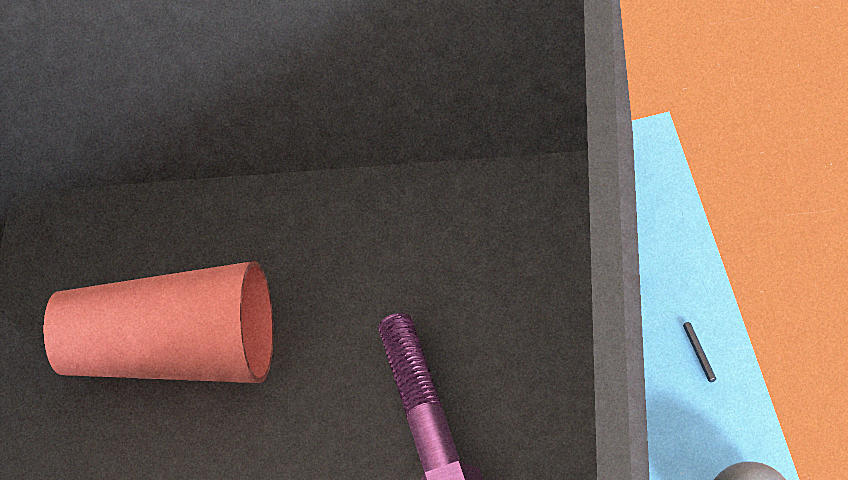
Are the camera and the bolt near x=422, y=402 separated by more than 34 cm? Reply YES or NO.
YES
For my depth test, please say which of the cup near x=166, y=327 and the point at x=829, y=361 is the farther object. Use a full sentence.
Between the cup near x=166, y=327 and the point at x=829, y=361, the object deeper in the scene is the point at x=829, y=361.
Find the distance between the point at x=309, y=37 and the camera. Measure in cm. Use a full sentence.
The distance between the lens and the point at x=309, y=37 is 83.9 cm.
